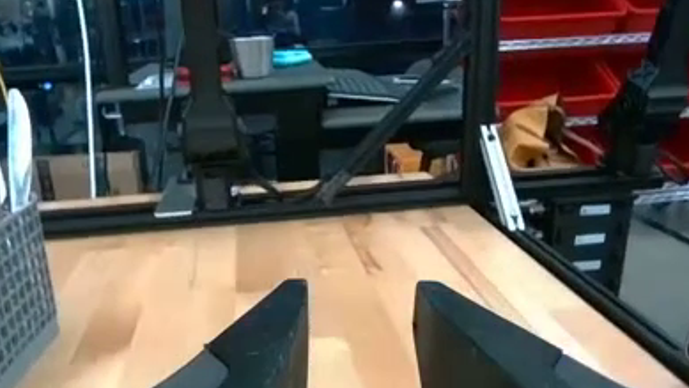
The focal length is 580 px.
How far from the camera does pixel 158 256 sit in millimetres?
666

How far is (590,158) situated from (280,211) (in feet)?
4.063

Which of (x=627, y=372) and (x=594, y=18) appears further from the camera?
(x=594, y=18)

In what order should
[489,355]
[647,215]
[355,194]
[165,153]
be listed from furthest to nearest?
[647,215] → [165,153] → [355,194] → [489,355]

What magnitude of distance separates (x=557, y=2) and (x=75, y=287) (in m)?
2.244

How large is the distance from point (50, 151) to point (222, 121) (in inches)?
121.59

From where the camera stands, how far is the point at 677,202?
9.229 feet

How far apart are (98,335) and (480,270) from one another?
0.387 meters

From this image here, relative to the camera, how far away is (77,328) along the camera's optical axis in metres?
0.511

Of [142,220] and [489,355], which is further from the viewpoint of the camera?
[142,220]

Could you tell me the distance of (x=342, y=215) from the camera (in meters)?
0.787

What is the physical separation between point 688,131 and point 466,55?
2326 mm

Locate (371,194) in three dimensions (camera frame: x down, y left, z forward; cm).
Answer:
(0.1, -3.5, 81.4)

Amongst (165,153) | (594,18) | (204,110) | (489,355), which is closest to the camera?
(489,355)

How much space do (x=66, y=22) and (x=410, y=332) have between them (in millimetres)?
3271

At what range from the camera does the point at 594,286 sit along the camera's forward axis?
0.575 metres

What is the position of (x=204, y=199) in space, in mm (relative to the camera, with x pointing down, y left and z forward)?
(8, 192, 768)

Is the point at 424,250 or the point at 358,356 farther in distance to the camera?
the point at 424,250

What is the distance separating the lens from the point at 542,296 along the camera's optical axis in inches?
22.05

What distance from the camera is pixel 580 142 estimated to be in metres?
1.756

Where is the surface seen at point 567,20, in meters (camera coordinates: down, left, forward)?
(-0.652, -0.832, 2.253)

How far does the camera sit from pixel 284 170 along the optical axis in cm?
113.8

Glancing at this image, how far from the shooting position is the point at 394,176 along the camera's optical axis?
936mm
